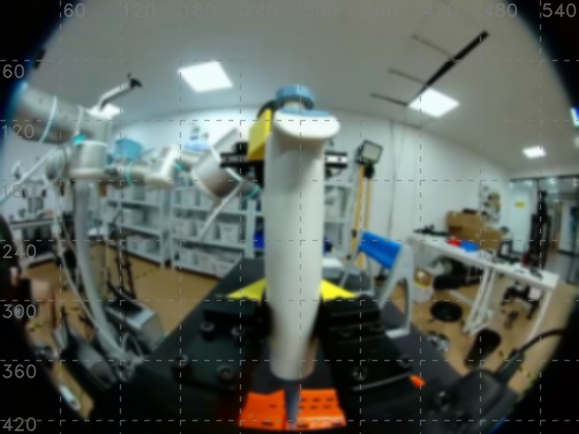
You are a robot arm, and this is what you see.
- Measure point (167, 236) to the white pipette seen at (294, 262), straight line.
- 3.10 m
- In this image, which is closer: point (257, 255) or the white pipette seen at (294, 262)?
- the white pipette seen at (294, 262)
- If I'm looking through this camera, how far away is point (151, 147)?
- 2.72 m
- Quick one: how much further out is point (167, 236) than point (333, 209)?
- 0.35 m
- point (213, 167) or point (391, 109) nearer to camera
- point (213, 167)
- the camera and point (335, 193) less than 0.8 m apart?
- no
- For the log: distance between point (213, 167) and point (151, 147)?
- 3.64 m
